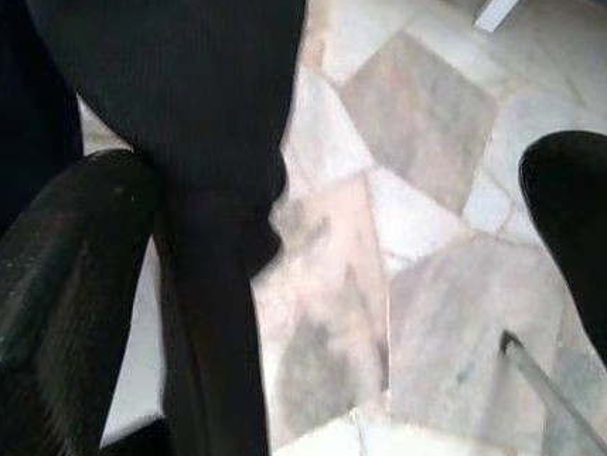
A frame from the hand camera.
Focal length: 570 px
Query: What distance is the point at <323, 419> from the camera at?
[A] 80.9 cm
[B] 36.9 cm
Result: [A] 80.9 cm
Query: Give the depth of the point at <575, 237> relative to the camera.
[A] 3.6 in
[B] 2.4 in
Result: [A] 3.6 in
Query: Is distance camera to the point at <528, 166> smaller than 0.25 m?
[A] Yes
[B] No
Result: [A] Yes
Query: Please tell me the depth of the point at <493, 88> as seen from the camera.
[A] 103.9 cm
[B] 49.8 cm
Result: [A] 103.9 cm
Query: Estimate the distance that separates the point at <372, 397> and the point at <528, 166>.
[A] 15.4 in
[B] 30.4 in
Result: [B] 30.4 in
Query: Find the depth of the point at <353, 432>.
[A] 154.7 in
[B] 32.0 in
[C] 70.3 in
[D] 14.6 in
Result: [B] 32.0 in
